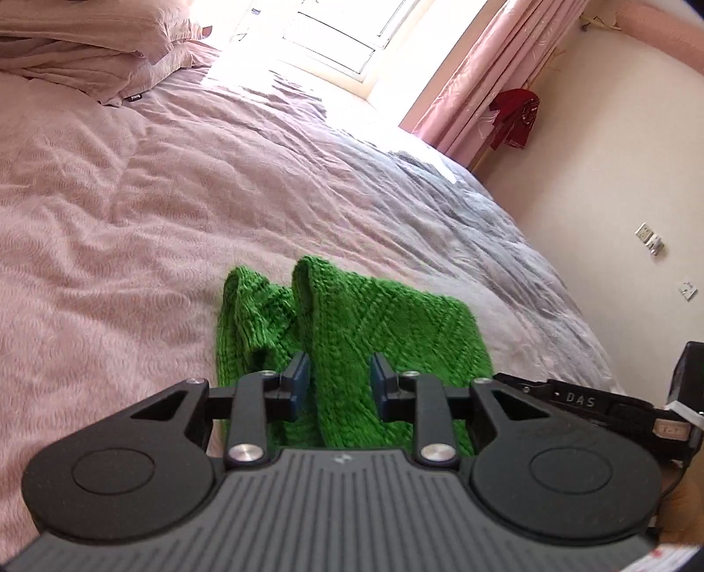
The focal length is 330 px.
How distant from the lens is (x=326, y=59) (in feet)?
7.121

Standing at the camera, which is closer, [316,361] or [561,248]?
[316,361]

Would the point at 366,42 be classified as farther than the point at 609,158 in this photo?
Yes

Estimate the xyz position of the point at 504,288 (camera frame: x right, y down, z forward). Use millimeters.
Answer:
(321, 19, 599)

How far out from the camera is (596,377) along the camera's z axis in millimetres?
531

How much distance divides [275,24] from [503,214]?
2.074 meters

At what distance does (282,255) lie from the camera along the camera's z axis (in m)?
0.341

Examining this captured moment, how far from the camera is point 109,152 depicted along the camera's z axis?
299mm

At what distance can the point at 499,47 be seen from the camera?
1.475 m

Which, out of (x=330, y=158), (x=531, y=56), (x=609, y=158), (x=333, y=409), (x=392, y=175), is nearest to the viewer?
(x=333, y=409)

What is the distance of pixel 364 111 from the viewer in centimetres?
124.2

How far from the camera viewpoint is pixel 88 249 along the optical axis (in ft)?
0.680

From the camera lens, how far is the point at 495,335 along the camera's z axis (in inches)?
15.52

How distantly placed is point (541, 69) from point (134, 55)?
91.79 inches

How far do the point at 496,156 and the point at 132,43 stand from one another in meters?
2.366

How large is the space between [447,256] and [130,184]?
1.697ft

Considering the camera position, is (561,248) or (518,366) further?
(561,248)

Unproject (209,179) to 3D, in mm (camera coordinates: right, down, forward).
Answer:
(-156, -117, 351)

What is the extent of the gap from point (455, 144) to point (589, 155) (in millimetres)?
893

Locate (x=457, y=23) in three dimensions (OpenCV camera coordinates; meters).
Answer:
(0.756, -1.682, 1.576)

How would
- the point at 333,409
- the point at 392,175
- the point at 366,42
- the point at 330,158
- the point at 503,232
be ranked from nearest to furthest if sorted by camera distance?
the point at 333,409
the point at 330,158
the point at 392,175
the point at 503,232
the point at 366,42

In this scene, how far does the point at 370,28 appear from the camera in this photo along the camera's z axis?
6.594ft

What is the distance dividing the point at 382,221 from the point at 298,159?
177 mm
